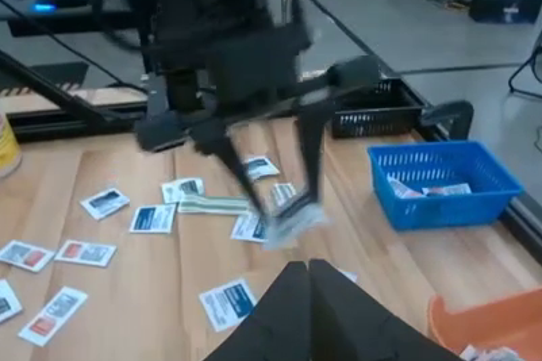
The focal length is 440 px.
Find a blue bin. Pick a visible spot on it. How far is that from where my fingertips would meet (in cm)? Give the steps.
Where the fingertips would meet: at (309, 278), depth ≈ 10.9 cm
Blue bin: at (427, 165), depth ≈ 57.9 cm
Ahead = object depth − fingertip depth = 57.9 − 10.9 = 47.0 cm
Right of the fingertips ≈ 20.3 cm
Down from the fingertips ≈ -7.0 cm
Distance = √(ahead² + right² + down²) = √(47.0² + 20.3² + (-7.0)²) = 51.7 cm
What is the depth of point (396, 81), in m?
0.737
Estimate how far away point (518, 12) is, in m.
3.787
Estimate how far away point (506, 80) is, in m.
2.925
